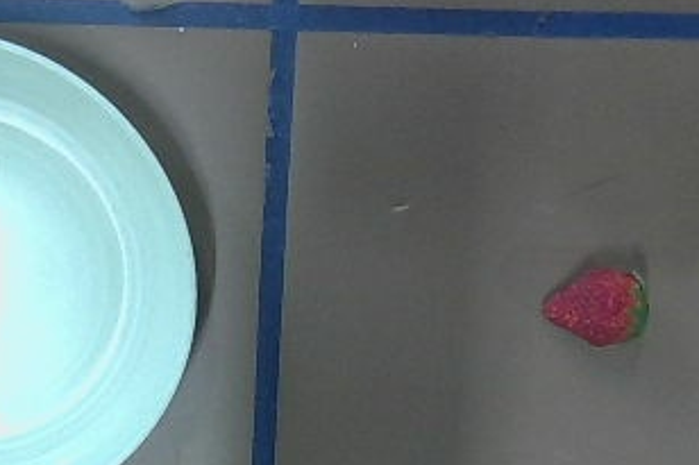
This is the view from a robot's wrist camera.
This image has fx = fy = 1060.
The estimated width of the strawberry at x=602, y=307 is 38 mm.
